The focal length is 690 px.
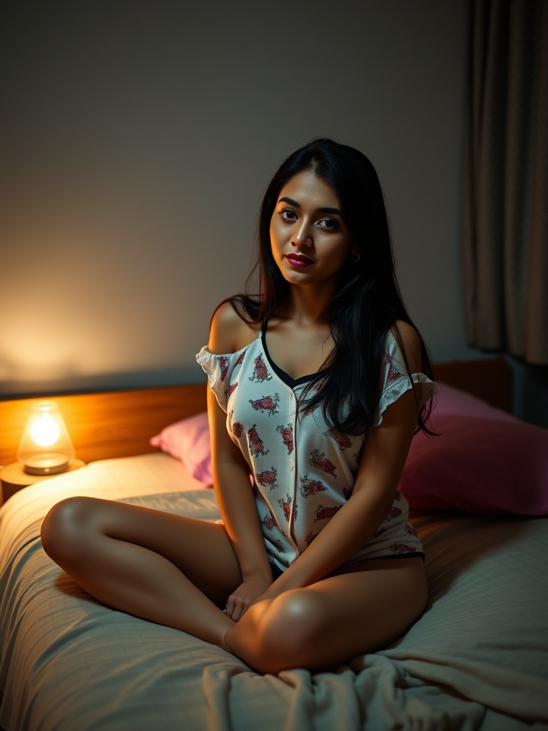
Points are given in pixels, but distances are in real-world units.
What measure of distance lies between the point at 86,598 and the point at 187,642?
0.79 ft

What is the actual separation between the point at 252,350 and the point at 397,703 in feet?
2.37

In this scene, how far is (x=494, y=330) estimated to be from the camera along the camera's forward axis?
2.66 metres

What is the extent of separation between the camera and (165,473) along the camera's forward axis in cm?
209

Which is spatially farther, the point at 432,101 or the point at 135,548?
the point at 432,101

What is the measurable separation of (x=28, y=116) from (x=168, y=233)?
0.54 meters

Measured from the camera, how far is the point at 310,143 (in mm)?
1373

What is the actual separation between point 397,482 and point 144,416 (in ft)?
3.74

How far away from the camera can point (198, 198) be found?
7.54 feet

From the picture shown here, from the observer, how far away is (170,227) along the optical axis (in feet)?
7.47

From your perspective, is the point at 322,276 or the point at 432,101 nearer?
the point at 322,276

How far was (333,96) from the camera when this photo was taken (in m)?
2.43

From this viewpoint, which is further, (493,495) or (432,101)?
(432,101)

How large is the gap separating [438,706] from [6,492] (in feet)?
4.44

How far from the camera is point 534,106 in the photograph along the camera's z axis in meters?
2.37

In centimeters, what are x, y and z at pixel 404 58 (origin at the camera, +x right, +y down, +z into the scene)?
(47, -111, 250)

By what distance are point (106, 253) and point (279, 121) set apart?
75 cm

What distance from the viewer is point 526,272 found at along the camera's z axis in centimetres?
250

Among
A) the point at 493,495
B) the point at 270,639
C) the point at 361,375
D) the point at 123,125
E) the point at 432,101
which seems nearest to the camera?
the point at 270,639

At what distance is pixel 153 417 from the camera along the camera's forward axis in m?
2.29

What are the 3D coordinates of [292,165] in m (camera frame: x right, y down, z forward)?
(0.04, -0.40, 1.38)

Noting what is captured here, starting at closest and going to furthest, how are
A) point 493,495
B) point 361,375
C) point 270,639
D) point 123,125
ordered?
point 270,639 < point 361,375 < point 493,495 < point 123,125

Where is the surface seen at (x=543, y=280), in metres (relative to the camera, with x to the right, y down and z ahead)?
(0.91, -0.29, 2.34)
